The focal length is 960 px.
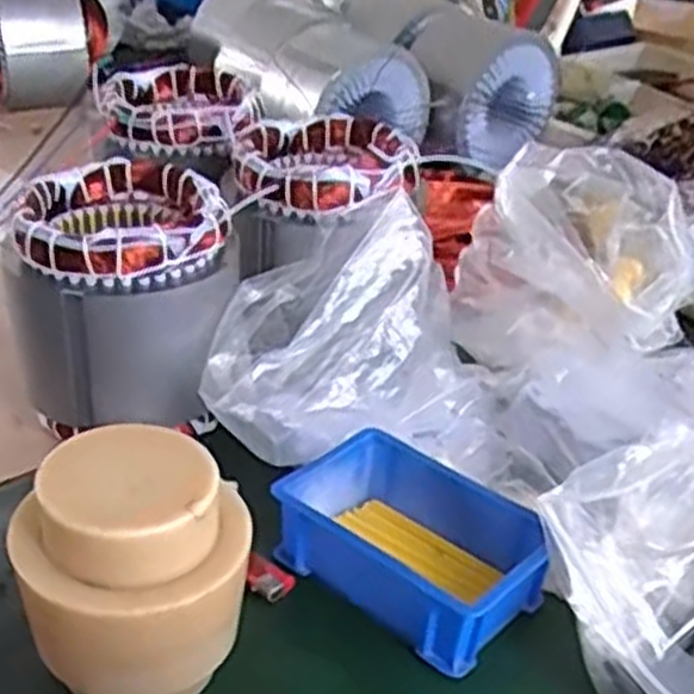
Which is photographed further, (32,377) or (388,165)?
(388,165)

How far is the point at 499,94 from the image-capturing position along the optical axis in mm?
1158

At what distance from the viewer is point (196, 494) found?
42.1cm

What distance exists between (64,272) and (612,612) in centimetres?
37.4

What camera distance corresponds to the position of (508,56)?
1.131 metres

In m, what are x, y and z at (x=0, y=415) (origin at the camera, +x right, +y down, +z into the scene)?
(-0.254, 0.049, 0.682)

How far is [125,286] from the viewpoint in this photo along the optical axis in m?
0.597

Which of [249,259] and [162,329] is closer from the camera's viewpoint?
[162,329]

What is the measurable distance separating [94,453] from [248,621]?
0.173 metres

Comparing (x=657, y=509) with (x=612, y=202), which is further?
(x=612, y=202)

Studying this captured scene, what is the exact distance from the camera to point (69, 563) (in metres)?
0.406

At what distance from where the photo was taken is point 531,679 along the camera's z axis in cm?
54.3

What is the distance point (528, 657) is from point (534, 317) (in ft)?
0.833

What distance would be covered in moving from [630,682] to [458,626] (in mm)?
92

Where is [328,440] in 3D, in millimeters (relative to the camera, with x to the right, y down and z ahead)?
(-12, 59, 601)

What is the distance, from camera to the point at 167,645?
1.379ft

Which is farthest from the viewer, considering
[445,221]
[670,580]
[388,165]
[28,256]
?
[445,221]

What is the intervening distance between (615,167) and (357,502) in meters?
0.326

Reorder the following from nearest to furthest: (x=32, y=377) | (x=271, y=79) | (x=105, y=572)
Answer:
(x=105, y=572) → (x=32, y=377) → (x=271, y=79)

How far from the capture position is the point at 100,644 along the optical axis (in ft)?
1.342

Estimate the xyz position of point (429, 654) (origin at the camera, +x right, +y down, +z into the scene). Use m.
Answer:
(0.046, 0.166, 0.507)

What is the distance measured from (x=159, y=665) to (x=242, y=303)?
300 millimetres

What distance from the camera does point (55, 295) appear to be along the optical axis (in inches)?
24.22
